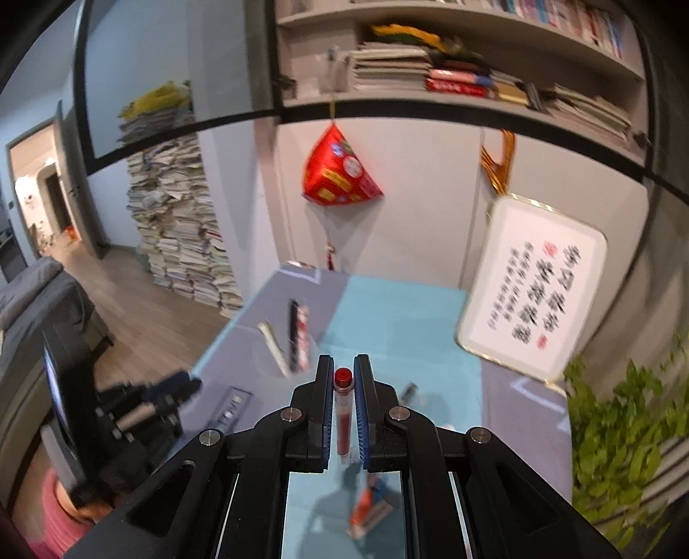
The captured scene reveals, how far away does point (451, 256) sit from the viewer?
0.660 meters

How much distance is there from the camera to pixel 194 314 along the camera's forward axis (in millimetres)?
1259

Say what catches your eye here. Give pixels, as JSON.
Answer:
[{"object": "red pen", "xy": [343, 413]}]

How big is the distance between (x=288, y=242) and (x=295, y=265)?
0.807 ft

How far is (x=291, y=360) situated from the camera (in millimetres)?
304

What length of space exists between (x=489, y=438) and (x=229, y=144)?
0.790 metres

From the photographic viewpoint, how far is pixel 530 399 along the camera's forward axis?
291mm

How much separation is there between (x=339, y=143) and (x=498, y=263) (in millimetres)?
418

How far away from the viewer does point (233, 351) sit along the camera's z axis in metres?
0.403

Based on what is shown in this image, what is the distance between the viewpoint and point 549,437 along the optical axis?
0.781 feet

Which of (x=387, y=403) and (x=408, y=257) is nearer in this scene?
(x=387, y=403)

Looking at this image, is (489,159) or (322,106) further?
(322,106)

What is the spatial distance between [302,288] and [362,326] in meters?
0.157

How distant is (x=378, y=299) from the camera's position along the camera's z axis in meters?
0.487

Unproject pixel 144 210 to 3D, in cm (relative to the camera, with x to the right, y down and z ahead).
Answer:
(-105.6, -44.8, 108.0)

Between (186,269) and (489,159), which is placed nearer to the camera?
(489,159)

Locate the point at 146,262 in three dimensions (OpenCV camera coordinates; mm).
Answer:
(-1399, -226, 1513)

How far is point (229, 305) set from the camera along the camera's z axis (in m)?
1.219
